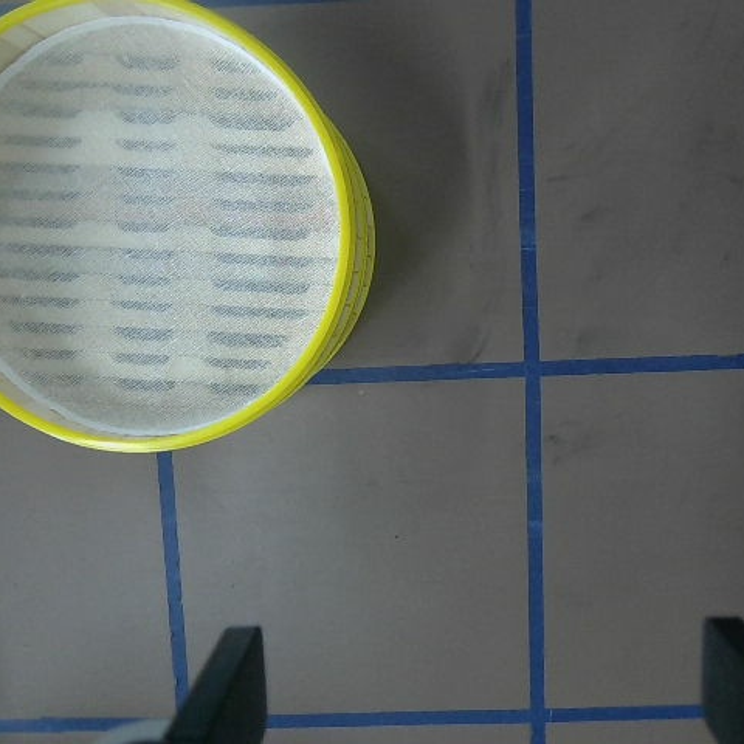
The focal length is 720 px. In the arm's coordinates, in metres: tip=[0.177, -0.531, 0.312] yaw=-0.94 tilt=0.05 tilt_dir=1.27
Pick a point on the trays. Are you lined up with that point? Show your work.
Trays: pixel (143, 216)
Spot straight below the gripper: (458, 437)
Offset right in the image ≈ -0.162 m
Offset up in the image ≈ 0.131 m
Image right, in the arm's axes = (cos(yaw), sin(yaw)) = (cos(-0.94), sin(-0.94)) = (0.590, -0.808)
Image up, in the arm's axes = (-sin(yaw), cos(yaw)) = (0.808, 0.590)
Move = offset right * image right + offset up * image up = -0.162 * (0.590, -0.808) + 0.131 * (0.808, 0.590) = (0.010, 0.208) m
New position = tip + move = (0.177, -0.531) + (0.010, 0.208) = (0.187, -0.323) m
Length of the move = sqrt(0.010^2 + 0.208^2) = 0.208 m
Lined up (within 0.02 m)? 0.208 >= 0.02, so no
